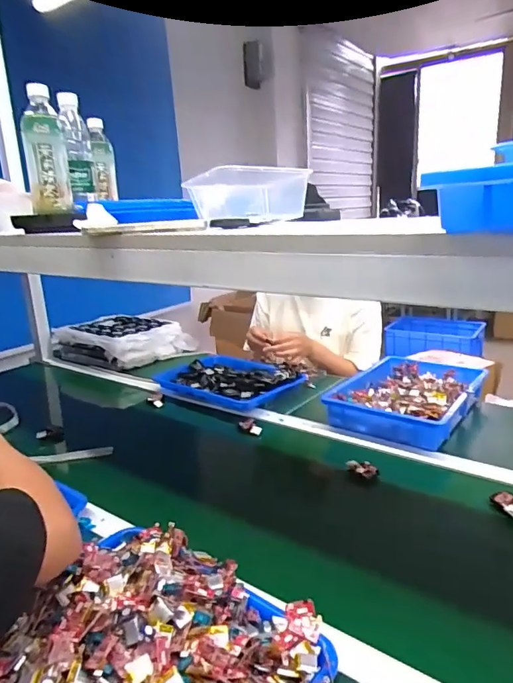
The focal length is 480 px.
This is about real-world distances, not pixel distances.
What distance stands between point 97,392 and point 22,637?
1009 millimetres

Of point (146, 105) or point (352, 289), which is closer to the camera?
point (352, 289)

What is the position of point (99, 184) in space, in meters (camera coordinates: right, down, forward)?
(-0.311, -0.312, 0.956)

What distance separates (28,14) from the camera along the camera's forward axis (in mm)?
1372

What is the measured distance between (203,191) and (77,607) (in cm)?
50.5

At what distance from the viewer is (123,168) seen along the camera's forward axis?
202.3cm

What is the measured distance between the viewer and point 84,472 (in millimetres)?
1678

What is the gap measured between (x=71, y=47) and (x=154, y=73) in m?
0.51

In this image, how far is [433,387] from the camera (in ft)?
3.51

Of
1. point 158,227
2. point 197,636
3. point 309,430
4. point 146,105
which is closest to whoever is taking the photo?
point 197,636

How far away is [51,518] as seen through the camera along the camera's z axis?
462mm

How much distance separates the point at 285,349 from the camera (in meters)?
1.21

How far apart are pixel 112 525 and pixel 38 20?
152.5cm

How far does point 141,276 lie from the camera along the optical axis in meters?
0.57

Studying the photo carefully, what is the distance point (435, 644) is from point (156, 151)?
2132 millimetres

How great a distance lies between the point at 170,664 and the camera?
1.357ft

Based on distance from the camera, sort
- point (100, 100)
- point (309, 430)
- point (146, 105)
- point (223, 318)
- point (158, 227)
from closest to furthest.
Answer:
1. point (158, 227)
2. point (309, 430)
3. point (100, 100)
4. point (146, 105)
5. point (223, 318)

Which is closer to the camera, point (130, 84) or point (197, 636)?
point (197, 636)

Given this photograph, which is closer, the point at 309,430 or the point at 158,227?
the point at 158,227

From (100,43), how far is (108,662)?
1.97m

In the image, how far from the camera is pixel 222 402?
1044mm

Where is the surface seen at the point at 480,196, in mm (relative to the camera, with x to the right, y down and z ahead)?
(148, -96, 318)

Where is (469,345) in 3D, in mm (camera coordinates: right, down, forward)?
(1181, 20, 2673)
